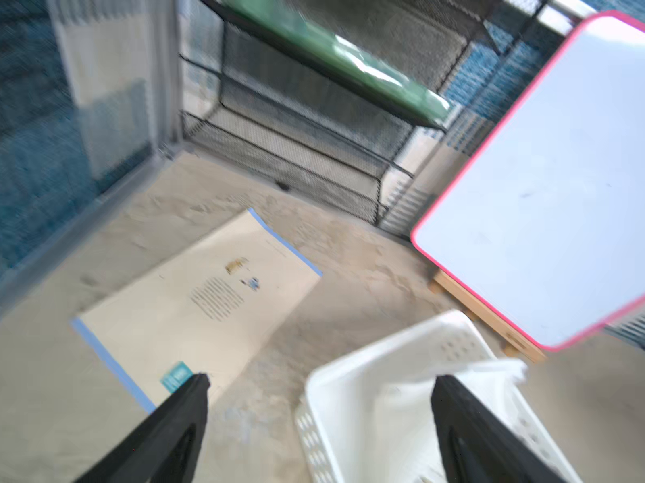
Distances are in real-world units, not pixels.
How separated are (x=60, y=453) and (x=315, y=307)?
268mm

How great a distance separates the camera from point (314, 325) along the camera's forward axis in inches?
14.49

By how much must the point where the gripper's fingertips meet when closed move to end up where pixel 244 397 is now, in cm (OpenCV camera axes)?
(-8.2, 10.5, 19.3)

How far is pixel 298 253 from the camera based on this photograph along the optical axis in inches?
16.95

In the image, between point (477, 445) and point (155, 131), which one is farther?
point (155, 131)

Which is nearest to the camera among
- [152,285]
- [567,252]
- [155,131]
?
[152,285]

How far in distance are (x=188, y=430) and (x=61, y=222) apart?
43.5 centimetres

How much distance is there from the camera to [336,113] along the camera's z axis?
415 mm

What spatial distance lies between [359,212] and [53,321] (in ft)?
1.465

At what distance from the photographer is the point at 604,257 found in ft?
1.130

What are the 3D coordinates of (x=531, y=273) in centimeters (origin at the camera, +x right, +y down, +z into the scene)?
(30.2, 4.3, 38.9)

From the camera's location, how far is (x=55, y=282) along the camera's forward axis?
0.982 feet

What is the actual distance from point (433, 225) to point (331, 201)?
0.185m

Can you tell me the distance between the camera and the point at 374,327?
0.398 m

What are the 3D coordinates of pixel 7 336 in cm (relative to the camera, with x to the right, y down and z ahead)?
(-29.5, 8.4, 25.9)

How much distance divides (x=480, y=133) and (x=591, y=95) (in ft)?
0.422

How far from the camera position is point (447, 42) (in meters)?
0.329

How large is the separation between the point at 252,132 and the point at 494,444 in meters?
0.468

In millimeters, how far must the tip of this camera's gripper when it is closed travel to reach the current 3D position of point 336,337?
282

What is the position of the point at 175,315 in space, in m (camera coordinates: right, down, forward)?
(-0.169, 0.080, 0.315)

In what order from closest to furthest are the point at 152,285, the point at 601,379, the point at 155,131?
the point at 152,285
the point at 155,131
the point at 601,379

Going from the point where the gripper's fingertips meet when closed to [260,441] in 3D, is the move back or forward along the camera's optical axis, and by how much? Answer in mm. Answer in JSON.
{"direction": "forward", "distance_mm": 174}

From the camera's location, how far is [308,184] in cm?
48.8

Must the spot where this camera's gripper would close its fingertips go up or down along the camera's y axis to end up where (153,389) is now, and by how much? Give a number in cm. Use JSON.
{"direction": "down", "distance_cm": 8.6}

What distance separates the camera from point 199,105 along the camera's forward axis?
43.1 centimetres

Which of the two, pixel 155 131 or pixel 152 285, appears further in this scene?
pixel 155 131

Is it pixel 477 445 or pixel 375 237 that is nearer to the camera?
pixel 477 445
